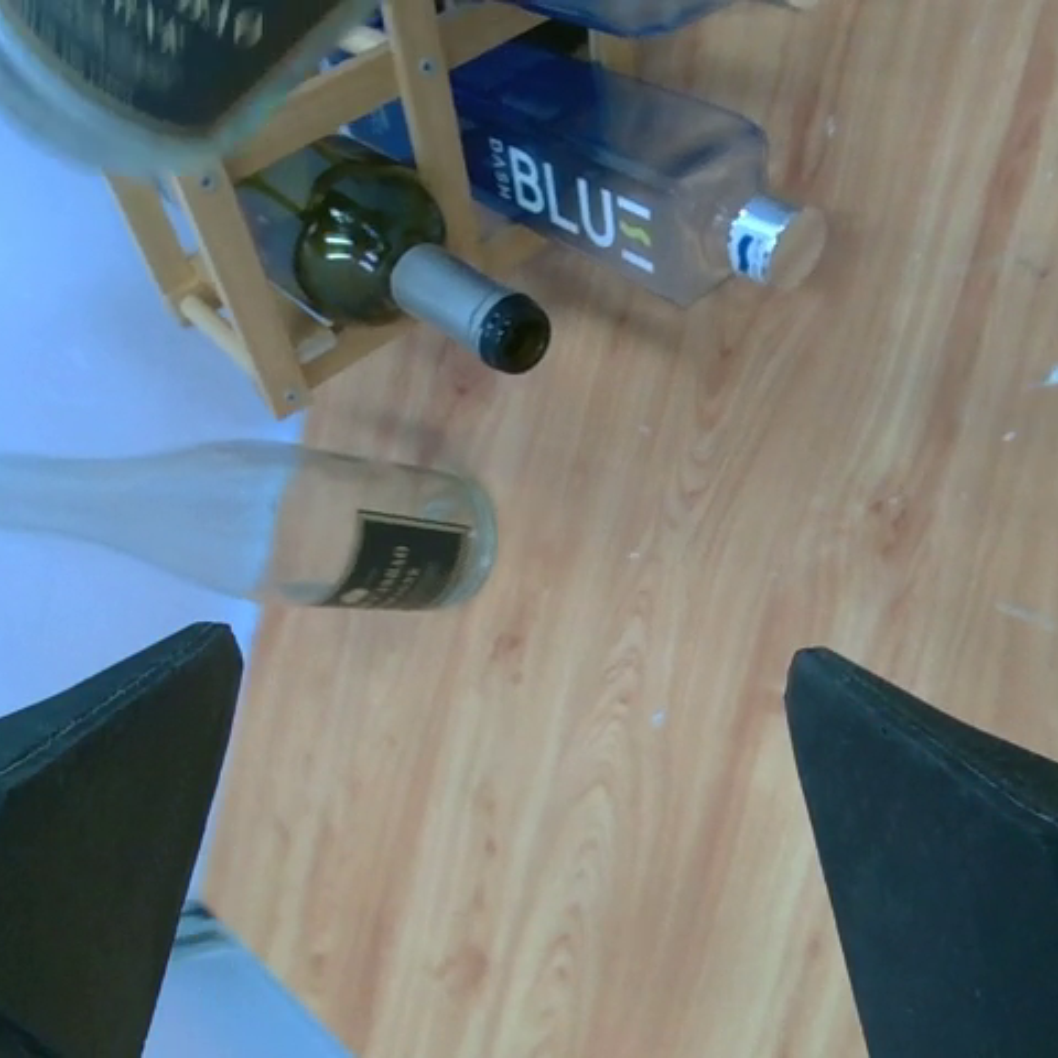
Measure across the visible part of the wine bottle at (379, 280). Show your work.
True size ≈ 6.3 cm
Endpoints: (336, 321), (444, 220)
Size in the image = √((444 − 336)² + (321 − 220)²) = 148 px
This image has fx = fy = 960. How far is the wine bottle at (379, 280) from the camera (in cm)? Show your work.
Distance from the camera = focal length × true size / size in the image = 960 × 6.3 / 148 = 40.9 cm
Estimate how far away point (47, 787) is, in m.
0.090
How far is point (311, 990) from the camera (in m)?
0.632
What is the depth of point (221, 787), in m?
0.722
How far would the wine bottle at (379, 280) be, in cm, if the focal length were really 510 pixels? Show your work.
Distance from the camera = focal length × true size / size in the image = 510 × 6.3 / 148 = 21.7 cm
